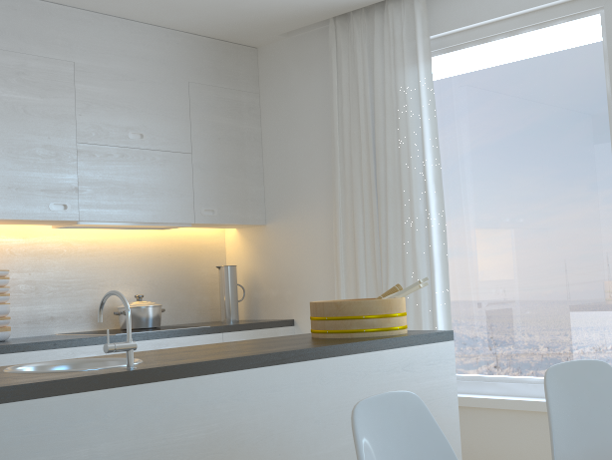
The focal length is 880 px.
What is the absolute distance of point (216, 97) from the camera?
5391 millimetres

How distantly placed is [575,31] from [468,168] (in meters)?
0.87

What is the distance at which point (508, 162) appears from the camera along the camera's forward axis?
4.59 meters

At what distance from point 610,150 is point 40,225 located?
2929mm

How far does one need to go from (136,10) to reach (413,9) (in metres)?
1.52

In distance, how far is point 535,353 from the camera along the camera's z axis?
448 centimetres

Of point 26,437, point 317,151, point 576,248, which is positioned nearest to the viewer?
point 26,437

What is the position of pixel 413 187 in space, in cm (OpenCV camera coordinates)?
(57, -23, 476)

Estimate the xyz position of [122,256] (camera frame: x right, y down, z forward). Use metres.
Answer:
(-1.10, 0.16, 5.24)

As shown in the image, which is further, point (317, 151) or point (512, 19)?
point (317, 151)

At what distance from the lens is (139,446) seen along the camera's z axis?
91.8 inches

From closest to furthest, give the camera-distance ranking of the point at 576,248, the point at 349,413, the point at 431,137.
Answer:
1. the point at 349,413
2. the point at 576,248
3. the point at 431,137

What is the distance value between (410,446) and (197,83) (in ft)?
12.0

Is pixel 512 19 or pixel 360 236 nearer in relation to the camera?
pixel 512 19

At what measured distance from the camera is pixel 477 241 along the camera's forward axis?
4.71 metres

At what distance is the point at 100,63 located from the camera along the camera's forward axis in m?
4.76

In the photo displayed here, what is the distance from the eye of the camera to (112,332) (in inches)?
184

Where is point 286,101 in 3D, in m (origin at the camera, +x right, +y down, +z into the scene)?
(-0.12, -0.81, 5.52)

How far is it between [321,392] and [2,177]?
222 cm

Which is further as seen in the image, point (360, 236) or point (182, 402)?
point (360, 236)

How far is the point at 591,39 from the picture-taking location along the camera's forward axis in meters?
4.30

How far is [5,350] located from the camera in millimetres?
3998

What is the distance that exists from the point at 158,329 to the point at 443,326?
1516mm
